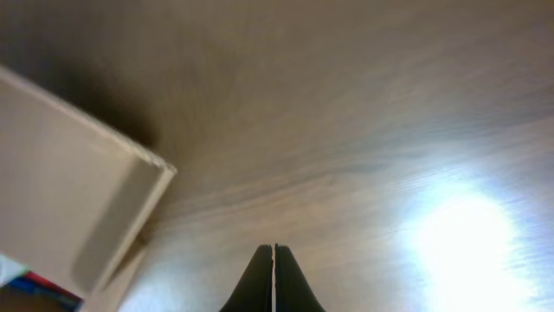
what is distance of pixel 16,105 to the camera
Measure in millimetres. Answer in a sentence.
The camera is separated from pixel 16,105 by 300 millimetres.
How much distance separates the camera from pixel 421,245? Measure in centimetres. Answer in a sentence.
Measured from the camera, pixel 421,245 is 30.8 centimetres away.
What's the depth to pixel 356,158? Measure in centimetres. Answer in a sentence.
The distance between the lens and pixel 356,158 is 29.2 centimetres.
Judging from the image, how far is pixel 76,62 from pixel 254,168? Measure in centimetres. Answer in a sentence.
The direct distance between pixel 76,62 and pixel 254,168 works out to 22.0 centimetres.
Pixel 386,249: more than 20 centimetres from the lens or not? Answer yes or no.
Yes
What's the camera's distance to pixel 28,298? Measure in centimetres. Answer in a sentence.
From the lens, pixel 28,298 is about 34.0 centimetres away.
